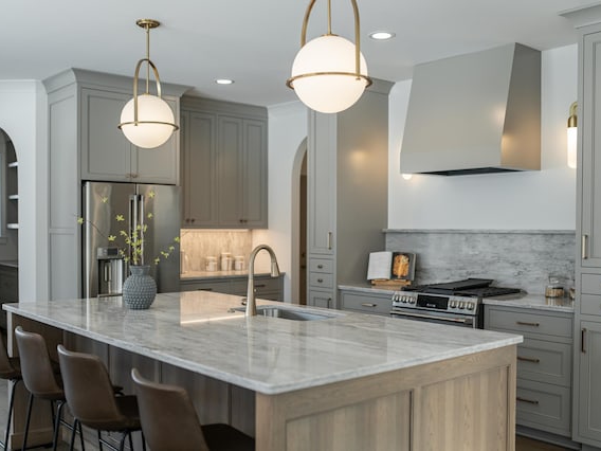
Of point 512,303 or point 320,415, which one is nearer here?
point 320,415

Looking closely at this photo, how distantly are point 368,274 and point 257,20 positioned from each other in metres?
2.51

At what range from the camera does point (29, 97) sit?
5.98m

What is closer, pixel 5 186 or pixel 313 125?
pixel 313 125

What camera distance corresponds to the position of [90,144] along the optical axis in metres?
5.61

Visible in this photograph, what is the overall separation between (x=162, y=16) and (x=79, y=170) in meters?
1.94

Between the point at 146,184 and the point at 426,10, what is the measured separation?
302 centimetres

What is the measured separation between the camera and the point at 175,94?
20.0ft

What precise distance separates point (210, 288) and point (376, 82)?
8.31 ft

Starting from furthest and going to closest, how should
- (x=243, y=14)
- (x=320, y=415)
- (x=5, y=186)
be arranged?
1. (x=5, y=186)
2. (x=243, y=14)
3. (x=320, y=415)

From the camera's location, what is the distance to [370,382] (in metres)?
2.32

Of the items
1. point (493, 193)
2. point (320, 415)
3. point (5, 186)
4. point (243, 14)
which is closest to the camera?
point (320, 415)

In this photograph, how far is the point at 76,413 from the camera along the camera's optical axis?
2761mm

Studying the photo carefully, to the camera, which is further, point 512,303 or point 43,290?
point 43,290

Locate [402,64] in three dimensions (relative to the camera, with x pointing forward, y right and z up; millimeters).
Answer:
(5281, 804, 1270)

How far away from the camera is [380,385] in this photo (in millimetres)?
2350

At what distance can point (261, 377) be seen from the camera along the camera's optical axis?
210 cm

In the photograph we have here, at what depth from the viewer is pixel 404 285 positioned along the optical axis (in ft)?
18.3

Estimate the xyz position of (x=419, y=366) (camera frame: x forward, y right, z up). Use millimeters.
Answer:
(2479, 440, -522)

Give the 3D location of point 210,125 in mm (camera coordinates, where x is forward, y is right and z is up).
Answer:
(6886, -931, 1029)

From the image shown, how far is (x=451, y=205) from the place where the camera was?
5555mm

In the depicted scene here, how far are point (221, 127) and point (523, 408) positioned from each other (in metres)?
4.08

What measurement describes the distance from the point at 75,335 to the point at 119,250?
1.45m
